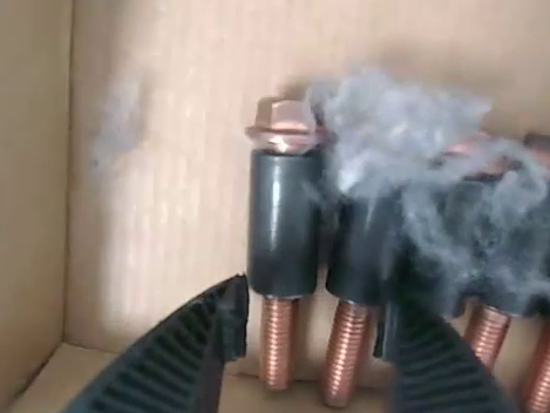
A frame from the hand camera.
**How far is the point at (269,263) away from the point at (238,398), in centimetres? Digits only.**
3.9

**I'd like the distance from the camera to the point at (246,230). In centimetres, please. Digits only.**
14.5

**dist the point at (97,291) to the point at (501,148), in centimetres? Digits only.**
11.3

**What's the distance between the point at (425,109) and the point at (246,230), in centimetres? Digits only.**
5.7

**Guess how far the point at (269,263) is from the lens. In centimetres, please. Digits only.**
13.3

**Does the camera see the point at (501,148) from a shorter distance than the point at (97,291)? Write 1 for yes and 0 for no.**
1

